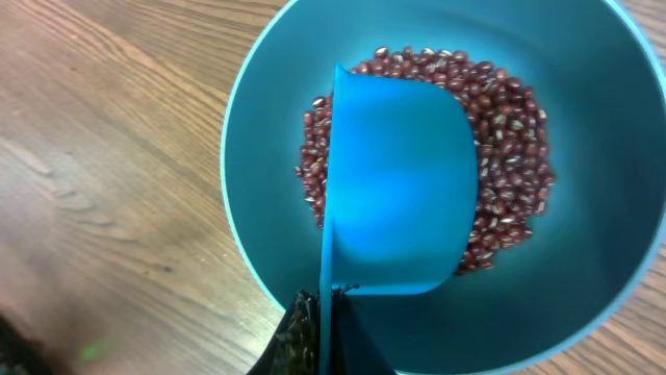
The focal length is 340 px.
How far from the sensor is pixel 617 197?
0.123 metres

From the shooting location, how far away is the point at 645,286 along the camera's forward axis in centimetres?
18.8

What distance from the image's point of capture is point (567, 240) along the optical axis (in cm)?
14.4

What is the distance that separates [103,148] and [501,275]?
1.159ft

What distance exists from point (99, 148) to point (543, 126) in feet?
1.207

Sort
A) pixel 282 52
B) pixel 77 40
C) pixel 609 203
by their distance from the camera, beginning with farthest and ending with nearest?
1. pixel 77 40
2. pixel 282 52
3. pixel 609 203

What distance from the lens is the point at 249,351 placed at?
283 mm

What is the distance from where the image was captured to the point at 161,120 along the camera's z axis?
298 mm

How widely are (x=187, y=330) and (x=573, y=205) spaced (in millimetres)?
309

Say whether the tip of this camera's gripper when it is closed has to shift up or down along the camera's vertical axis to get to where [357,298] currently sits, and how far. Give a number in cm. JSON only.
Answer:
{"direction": "down", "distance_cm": 2.1}

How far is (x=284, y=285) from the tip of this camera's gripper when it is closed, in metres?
0.070

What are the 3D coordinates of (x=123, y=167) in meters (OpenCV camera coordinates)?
(-0.196, -0.018, 0.318)

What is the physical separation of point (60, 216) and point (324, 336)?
40.2cm

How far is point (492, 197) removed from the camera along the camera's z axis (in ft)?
0.544

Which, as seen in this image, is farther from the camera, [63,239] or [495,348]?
[63,239]

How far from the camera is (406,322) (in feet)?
0.510

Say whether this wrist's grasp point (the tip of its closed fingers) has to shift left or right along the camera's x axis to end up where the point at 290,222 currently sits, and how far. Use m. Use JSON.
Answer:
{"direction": "left", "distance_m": 0.021}

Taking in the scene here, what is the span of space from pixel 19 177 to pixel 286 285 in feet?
1.295

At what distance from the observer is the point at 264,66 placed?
157mm

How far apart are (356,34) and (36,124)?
0.377m

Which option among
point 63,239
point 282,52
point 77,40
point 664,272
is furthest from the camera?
point 63,239

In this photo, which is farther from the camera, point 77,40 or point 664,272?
point 77,40

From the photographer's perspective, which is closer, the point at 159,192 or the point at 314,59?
the point at 314,59

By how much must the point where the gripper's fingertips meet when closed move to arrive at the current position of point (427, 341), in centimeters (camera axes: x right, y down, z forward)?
(4.2, 3.2, 4.9)

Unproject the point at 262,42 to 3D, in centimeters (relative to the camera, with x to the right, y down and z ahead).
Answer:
(-3.0, -6.3, 14.8)

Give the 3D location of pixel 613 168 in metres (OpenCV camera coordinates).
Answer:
(0.107, -0.007, 0.126)

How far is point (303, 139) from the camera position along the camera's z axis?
198 mm
